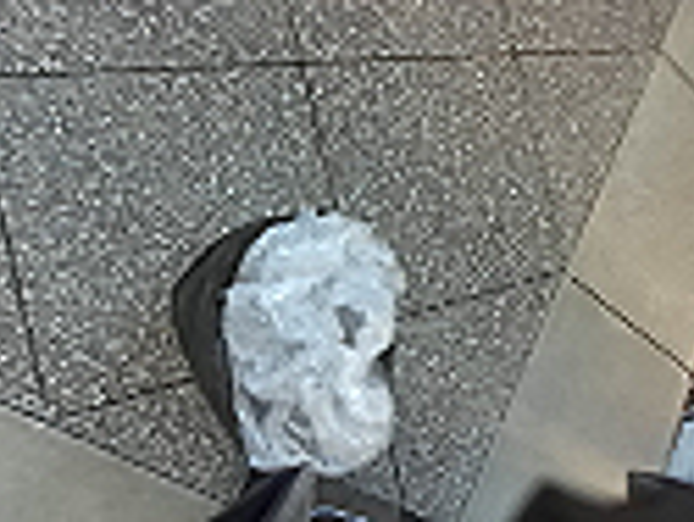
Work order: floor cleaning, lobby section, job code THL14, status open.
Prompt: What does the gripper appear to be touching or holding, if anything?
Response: A crumpled, whitish, plastic-like bundle

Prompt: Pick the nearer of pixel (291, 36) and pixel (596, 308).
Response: Pixel (291, 36) is in front.

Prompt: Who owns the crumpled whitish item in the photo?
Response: Can't tell from the photo

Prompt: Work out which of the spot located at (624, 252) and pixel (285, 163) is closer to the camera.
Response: Pixel (285, 163) is in front.

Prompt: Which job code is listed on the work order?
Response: THL14

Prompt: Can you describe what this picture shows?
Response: A blurry downward view shows a crumpled whitish bundle with a dark shape beside it, above a speckled grey tiled floor bordered by plain beige tiles.

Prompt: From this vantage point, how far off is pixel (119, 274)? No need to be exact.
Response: Around 0.9m.

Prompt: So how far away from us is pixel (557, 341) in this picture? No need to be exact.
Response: Estimated at 1.2m.

